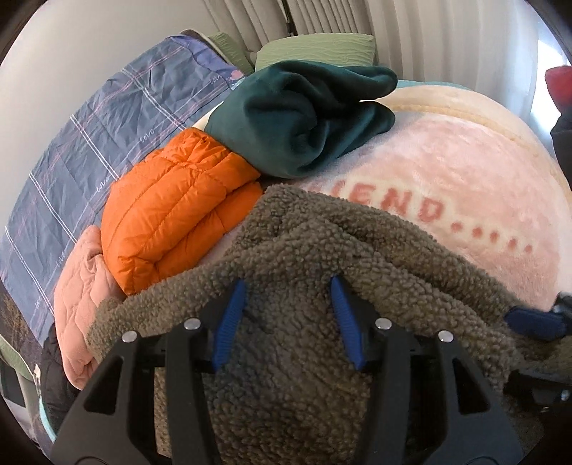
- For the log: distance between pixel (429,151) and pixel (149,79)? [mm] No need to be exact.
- 1003 millimetres
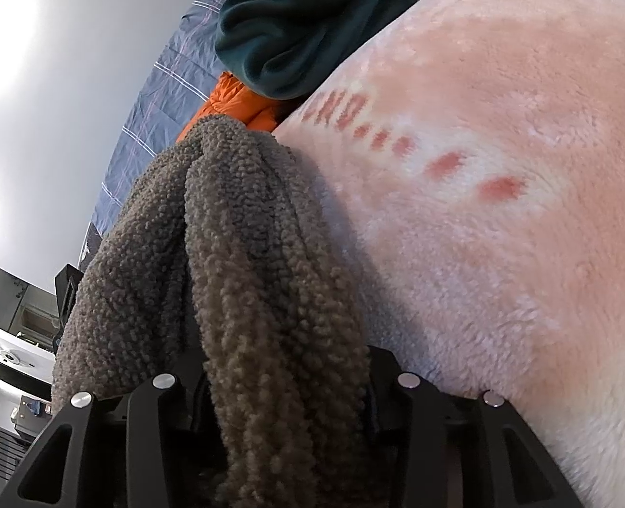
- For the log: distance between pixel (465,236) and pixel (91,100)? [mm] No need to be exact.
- 1485 millimetres
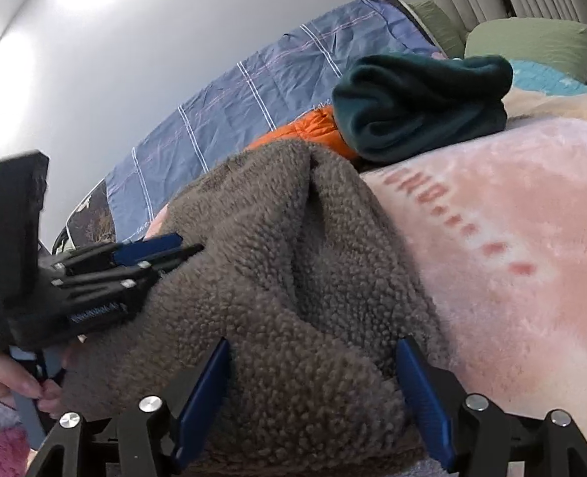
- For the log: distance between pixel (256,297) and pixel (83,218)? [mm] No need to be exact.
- 1660 millimetres
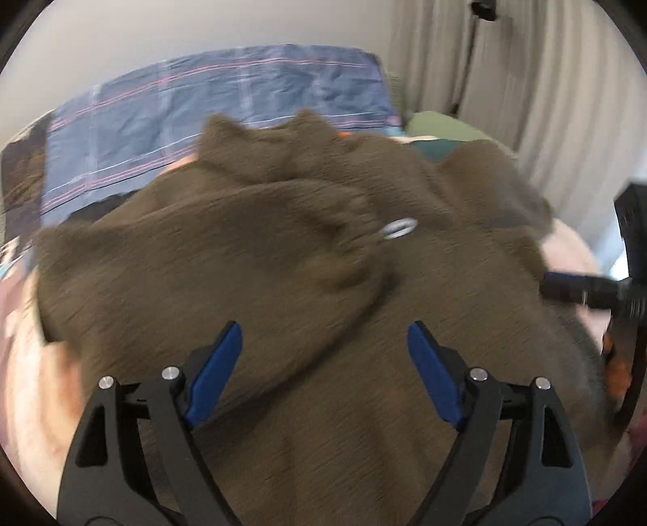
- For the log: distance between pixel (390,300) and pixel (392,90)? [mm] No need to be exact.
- 1224 millimetres
